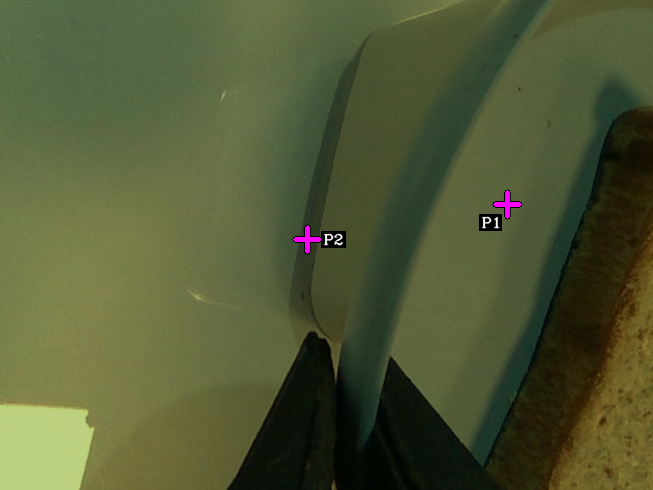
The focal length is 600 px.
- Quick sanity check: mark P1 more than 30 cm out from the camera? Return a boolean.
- False
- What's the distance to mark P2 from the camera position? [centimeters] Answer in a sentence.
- Judging by eye, mark P2 is 43.3 cm from the camera.
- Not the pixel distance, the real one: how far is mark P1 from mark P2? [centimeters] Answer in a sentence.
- The estimated distance from mark P2 to mark P1 is 31.4 cm.
